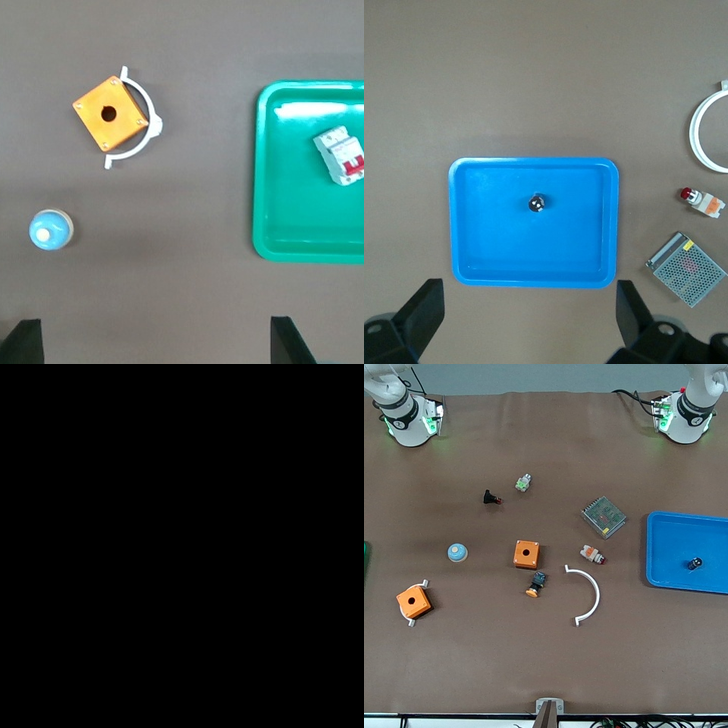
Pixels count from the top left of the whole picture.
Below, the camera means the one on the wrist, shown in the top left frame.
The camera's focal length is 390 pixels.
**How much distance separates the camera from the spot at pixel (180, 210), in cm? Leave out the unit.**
60.1

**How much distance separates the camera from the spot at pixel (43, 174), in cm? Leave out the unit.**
60.7

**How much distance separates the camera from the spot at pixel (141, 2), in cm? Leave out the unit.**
56.8

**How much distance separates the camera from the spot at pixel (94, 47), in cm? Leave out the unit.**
57.9

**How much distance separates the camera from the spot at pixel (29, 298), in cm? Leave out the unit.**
63.3

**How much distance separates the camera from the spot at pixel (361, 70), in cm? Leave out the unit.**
56.2

